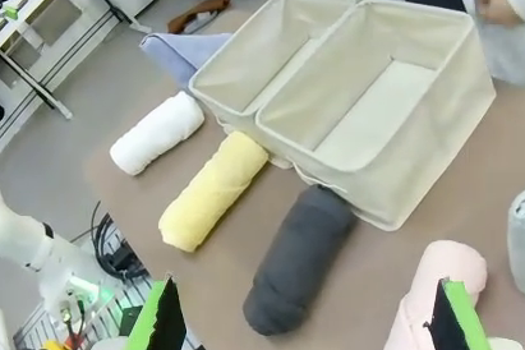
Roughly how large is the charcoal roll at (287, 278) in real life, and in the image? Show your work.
True size: about 20.7 cm
Endpoints: (258, 333), (335, 194)
Size in pixels = sqrt((335 - 258)^2 + (333 - 194)^2) = 159 px
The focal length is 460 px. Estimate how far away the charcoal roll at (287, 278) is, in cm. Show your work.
Depth = focal length * true size / size in pixels = 460 * 20.7 / 159 = 59.9 cm
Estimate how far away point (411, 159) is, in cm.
56.3
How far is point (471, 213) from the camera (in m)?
0.566
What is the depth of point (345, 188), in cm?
57.8
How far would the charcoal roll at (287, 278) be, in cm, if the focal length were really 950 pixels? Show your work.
Depth = focal length * true size / size in pixels = 950 * 20.7 / 159 = 123.7 cm
